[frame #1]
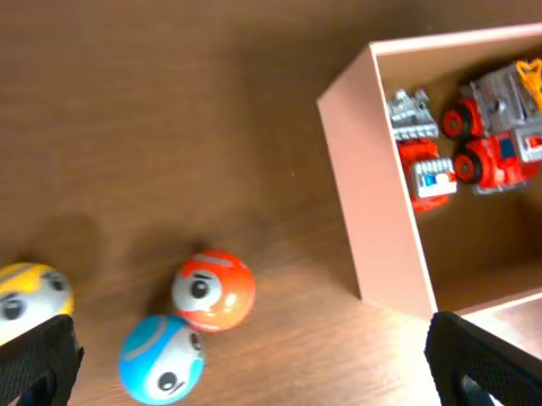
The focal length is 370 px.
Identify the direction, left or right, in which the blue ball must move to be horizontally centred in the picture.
right
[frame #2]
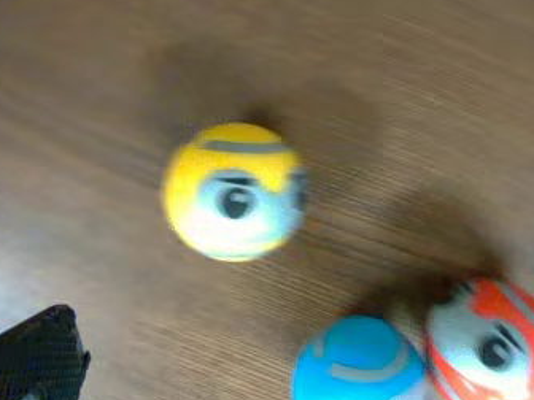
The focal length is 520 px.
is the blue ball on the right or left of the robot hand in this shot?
right
